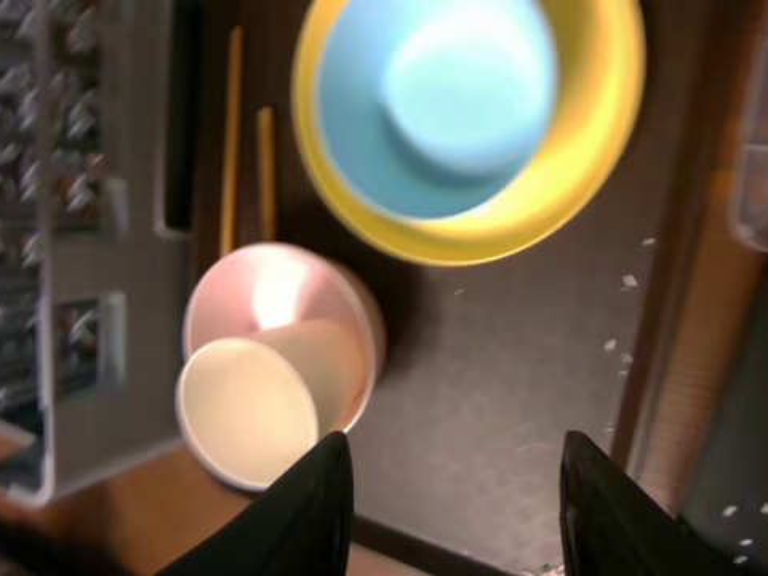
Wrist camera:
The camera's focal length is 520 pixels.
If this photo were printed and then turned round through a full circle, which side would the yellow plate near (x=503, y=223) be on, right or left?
right

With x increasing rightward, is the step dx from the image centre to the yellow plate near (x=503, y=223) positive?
yes

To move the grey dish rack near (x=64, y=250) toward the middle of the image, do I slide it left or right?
right

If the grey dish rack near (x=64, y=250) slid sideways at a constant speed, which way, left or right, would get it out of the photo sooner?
left

